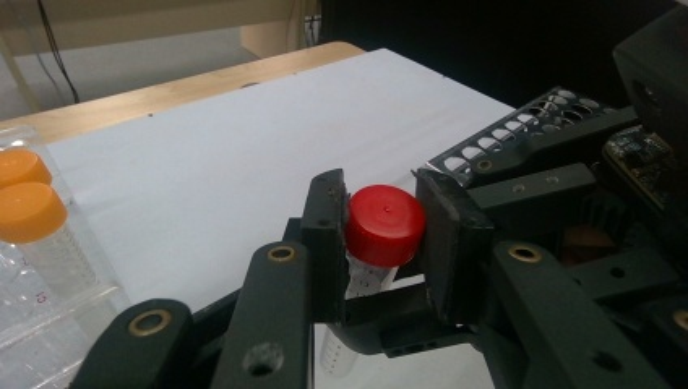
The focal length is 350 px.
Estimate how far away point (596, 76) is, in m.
0.87
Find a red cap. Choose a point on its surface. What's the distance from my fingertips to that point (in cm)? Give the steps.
Where the fingertips would meet: pixel (375, 200), depth ≈ 11.2 cm
Red cap: pixel (385, 226), depth ≈ 9.5 cm
Ahead = object depth − fingertip depth = 9.5 − 11.2 = -1.7 cm
Right of the fingertips ≈ 0.1 cm
Down from the fingertips ≈ 0.7 cm
Distance = √(ahead² + right² + down²) = √((-1.7)² + 0.1² + 0.7²) = 1.8 cm
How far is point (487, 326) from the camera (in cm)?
7.6
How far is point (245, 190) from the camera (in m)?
0.31
